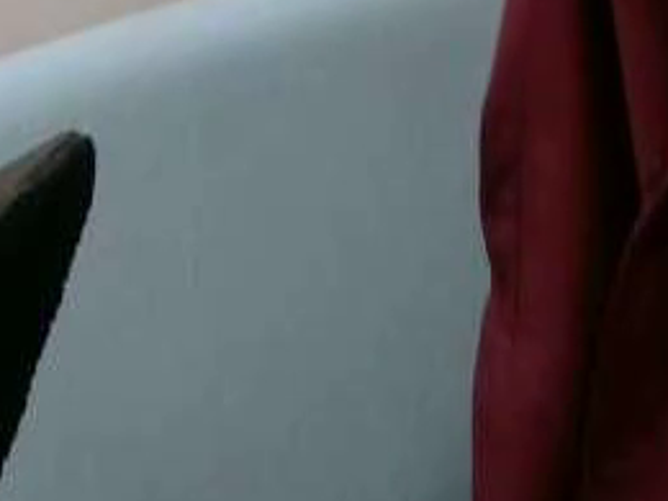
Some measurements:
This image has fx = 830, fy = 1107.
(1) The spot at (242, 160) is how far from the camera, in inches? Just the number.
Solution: 26.2
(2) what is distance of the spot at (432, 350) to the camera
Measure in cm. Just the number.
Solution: 73.2
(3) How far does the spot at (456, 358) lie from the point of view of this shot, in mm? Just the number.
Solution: 736
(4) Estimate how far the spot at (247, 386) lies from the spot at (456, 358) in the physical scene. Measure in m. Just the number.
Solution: 0.183
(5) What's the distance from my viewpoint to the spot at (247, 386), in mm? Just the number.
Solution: 696
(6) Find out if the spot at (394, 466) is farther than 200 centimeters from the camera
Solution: no
